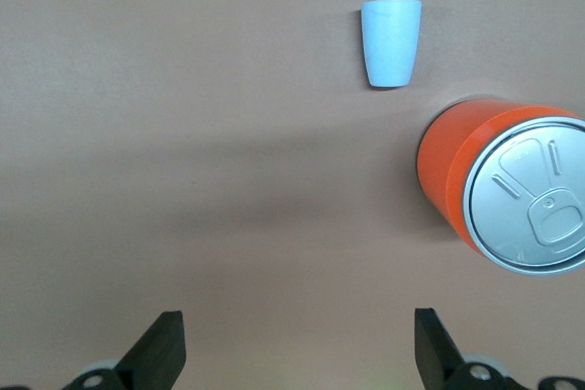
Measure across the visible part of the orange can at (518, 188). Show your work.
Actual size ≈ 16.0 cm
Edge pixels: (482, 253), (563, 110)
Size in pixels = sqrt((563 - 482)^2 + (253 - 110)^2) = 164 px
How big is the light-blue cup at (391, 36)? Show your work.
Actual size ≈ 10.5 cm
Edge pixels: (391, 0), (391, 86)
Size in pixels = 86 - 0 = 86 px
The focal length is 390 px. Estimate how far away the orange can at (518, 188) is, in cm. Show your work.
Depth = focal length * actual size / size in pixels = 390 * 16.0 / 164 = 38.0 cm
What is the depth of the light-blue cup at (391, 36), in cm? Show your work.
Depth = focal length * actual size / size in pixels = 390 * 10.5 / 86 = 47.6 cm
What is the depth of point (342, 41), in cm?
55.8
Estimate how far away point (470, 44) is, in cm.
55.0
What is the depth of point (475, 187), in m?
0.387
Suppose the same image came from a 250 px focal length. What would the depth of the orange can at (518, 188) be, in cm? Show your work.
Depth = focal length * actual size / size in pixels = 250 * 16.0 / 164 = 24.4 cm
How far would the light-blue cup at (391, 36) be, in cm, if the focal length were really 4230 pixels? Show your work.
Depth = focal length * actual size / size in pixels = 4230 * 10.5 / 86 = 516.5 cm
